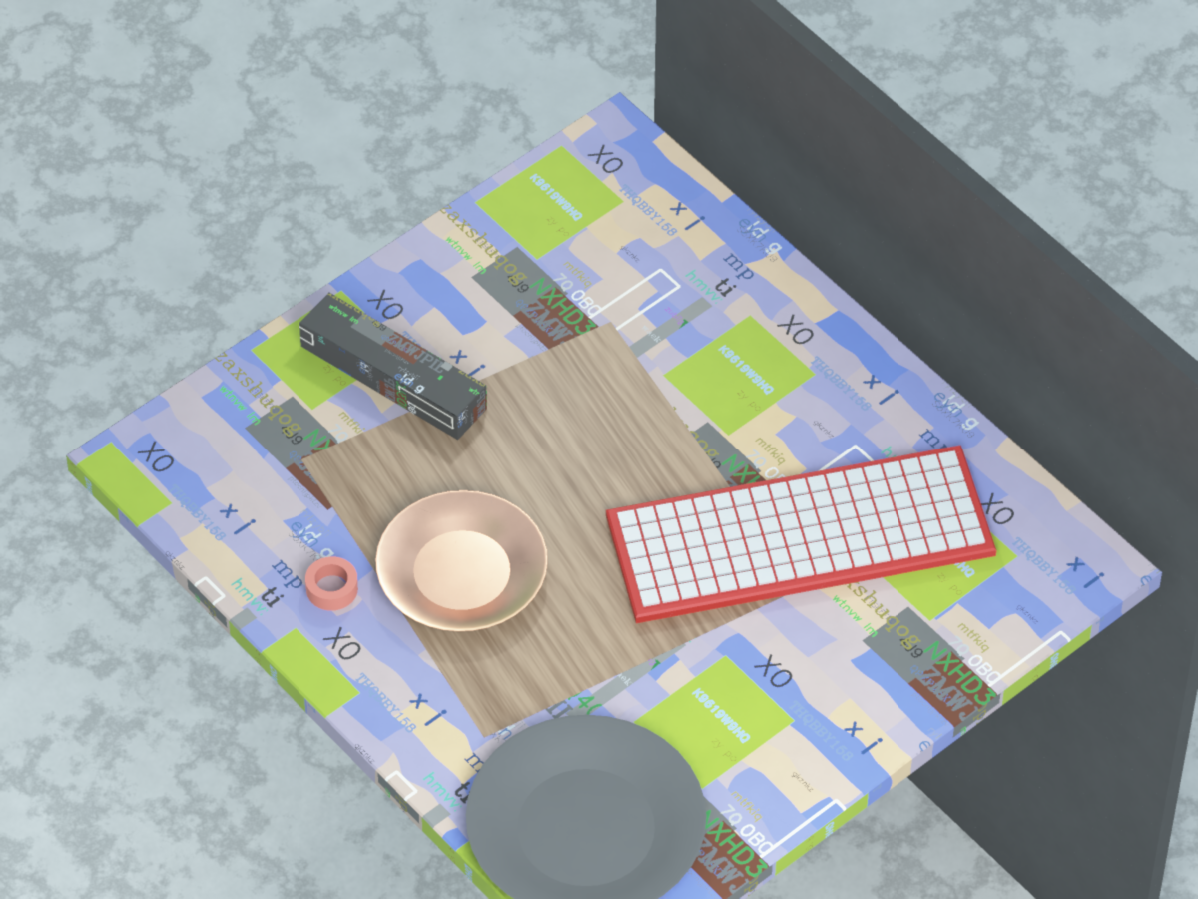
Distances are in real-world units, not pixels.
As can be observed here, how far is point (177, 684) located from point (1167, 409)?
1.47 metres

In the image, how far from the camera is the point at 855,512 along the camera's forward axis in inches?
186.89

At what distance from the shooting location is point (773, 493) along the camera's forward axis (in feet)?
15.62

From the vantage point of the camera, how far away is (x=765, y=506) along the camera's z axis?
4751 mm

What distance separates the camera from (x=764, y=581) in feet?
15.41

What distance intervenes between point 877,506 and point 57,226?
5.440 ft

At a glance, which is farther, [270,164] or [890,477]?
[270,164]

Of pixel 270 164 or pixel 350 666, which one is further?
pixel 270 164

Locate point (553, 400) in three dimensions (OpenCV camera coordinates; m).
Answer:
(-0.045, -0.049, 4.848)

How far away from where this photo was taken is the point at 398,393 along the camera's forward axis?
4827mm

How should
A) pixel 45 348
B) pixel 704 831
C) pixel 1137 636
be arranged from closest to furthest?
pixel 704 831 → pixel 1137 636 → pixel 45 348

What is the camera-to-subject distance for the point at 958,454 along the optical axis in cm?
479.2

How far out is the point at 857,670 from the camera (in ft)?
15.29

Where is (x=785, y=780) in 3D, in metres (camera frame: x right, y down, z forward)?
(0.174, 0.310, 4.586)

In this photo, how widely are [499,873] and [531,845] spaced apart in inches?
2.04

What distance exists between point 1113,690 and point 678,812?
70.5cm

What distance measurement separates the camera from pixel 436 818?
179.53 inches
